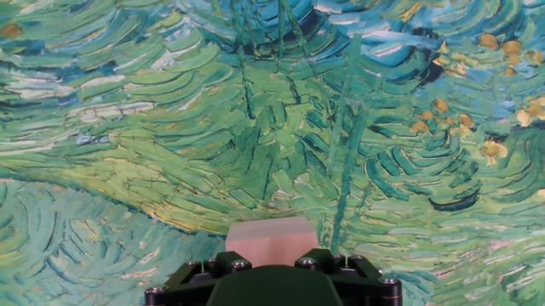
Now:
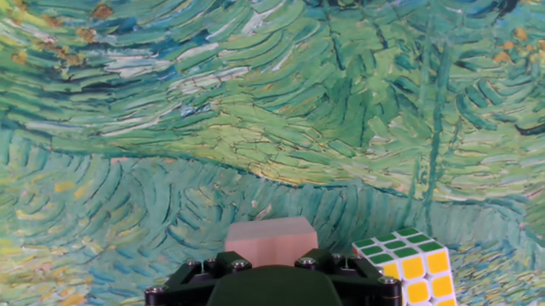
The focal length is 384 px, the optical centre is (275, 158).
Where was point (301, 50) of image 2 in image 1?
[211, 94]
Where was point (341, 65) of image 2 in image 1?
[251, 113]
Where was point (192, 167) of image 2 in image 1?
[81, 197]
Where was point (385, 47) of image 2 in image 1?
[298, 102]
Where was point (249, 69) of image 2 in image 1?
[154, 105]
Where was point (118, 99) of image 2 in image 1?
[15, 120]
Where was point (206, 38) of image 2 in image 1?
[113, 70]
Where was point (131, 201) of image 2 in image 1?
[13, 224]
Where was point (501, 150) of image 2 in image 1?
[411, 222]
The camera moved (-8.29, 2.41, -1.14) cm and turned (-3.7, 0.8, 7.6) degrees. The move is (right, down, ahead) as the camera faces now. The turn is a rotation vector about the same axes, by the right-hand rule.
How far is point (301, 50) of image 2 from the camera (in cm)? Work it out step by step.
In image 1: (211, 94)
Lens distortion: small
With the camera's turn undone = (211, 94) rotated by (3.7, -0.8, -7.6) degrees = (195, 78)
Parallax in x = 195 - 301 = -106 px
Pixels from centre = 195 - 275 = -80 px
Depth = (focal length * move right - pixels from centre * move ahead) / parallax = (384 * (-8.29) - (-80) * (-1.14)) / (-106) = (-3183.36 - 91.2) / (-106) = -3274.56 / (-106) = 30.9 cm
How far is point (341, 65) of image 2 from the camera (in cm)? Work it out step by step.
In image 1: (251, 113)
Lens distortion: small
With the camera's turn undone = (251, 113) rotated by (3.7, -0.8, -7.6) degrees = (238, 92)
Parallax in x = 238 - 341 = -103 px
Pixels from centre = 238 - 275 = -37 px
Depth = (focal length * move right - pixels from centre * move ahead) / parallax = (384 * (-8.29) - (-37) * (-1.14)) / (-103) = (-3183.36 - 42.18) / (-103) = -3225.54 / (-103) = 31.3 cm
